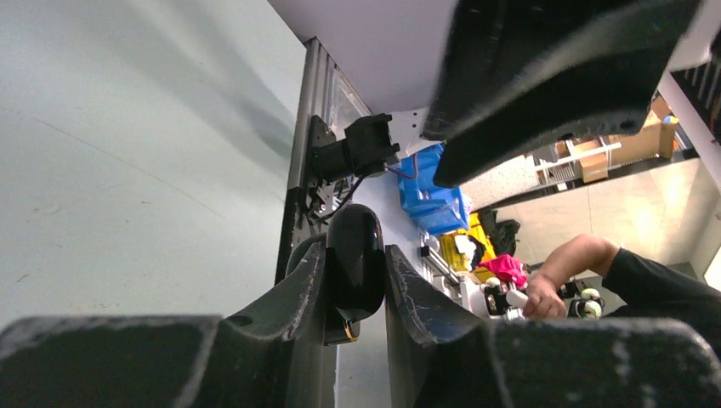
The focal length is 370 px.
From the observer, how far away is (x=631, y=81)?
0.641ft

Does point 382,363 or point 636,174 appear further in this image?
point 636,174

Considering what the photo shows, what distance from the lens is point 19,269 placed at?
0.819ft

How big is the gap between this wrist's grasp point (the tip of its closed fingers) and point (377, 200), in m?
0.68

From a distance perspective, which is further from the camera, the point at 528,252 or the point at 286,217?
the point at 528,252

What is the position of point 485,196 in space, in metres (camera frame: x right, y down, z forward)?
(1.422, -0.090, 4.243)

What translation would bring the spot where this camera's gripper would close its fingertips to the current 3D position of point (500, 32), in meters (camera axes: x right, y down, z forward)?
(0.069, -0.103, 0.029)

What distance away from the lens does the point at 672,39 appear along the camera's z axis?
162mm

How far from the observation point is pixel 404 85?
0.88 meters

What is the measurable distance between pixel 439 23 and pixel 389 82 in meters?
0.18

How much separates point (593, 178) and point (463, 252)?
1717mm

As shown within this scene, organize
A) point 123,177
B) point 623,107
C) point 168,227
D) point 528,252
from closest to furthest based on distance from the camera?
point 623,107 < point 123,177 < point 168,227 < point 528,252

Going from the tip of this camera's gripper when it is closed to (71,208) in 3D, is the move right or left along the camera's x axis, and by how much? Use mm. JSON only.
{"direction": "left", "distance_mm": 230}

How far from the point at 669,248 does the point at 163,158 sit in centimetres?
568.1

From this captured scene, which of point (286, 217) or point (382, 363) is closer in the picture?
point (382, 363)

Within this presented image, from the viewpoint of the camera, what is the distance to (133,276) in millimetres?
315

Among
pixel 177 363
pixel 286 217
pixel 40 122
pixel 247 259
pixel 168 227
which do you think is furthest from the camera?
pixel 286 217

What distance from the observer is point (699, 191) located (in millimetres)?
3893

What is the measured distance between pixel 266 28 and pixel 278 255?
388 mm

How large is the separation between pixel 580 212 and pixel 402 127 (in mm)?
4597

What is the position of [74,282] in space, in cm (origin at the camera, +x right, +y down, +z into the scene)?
(-22.0, 5.9, 27.5)

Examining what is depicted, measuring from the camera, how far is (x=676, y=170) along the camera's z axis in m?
3.78

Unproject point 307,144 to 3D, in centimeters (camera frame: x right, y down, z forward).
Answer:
(-9.4, -10.2, 61.8)

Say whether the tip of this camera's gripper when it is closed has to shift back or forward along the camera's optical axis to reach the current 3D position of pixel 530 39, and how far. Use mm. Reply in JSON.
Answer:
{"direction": "forward", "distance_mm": 23}

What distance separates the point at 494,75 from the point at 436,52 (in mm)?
692

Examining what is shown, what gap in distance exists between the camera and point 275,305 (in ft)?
0.26

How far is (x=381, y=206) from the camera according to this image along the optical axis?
831 millimetres
